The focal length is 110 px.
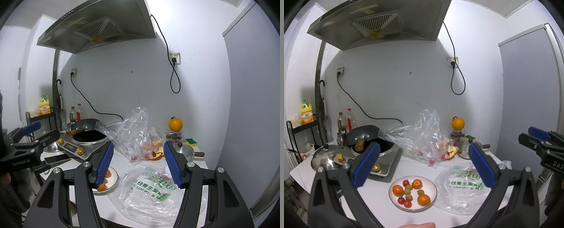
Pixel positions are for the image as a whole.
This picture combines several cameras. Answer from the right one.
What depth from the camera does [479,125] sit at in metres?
0.864

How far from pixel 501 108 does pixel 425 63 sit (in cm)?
83.7

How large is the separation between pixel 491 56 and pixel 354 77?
1274 mm

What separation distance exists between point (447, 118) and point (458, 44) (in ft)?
2.111

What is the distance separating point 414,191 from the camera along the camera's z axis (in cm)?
33.6

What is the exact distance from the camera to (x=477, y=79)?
2.640 ft

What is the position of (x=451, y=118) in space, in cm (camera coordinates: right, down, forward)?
(22.9, 3.8, 84.1)

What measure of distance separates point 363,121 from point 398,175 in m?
0.578

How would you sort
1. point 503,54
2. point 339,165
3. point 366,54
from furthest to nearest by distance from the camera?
point 366,54 > point 503,54 > point 339,165

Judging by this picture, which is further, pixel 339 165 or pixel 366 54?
pixel 366 54

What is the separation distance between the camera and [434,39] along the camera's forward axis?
717 mm

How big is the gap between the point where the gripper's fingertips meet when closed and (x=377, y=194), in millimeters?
380

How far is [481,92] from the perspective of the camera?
82.3 centimetres

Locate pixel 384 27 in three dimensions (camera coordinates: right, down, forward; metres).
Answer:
(-0.268, -0.589, 0.530)

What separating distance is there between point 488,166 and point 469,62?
0.924 m

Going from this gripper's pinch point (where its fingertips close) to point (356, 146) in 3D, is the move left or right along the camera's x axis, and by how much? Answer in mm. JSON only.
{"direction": "left", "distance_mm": 247}

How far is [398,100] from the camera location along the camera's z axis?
31.58 inches

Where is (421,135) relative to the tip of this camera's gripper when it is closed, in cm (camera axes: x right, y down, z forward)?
(-0.7, 7.6, 40.0)

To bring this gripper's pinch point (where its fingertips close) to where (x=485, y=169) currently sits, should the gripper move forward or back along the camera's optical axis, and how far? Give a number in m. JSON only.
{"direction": "back", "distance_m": 0.060}

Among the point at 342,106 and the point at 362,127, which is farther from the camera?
the point at 342,106

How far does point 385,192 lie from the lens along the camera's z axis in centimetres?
32.3

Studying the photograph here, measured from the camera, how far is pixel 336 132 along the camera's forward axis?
2.632 ft

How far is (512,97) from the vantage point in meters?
0.540

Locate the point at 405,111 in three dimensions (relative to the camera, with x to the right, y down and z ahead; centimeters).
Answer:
(-13.4, -1.7, 81.7)

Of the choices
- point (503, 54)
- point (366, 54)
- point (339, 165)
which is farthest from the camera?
point (366, 54)

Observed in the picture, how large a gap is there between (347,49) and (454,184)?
1.298 m

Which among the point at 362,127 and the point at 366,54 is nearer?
the point at 362,127
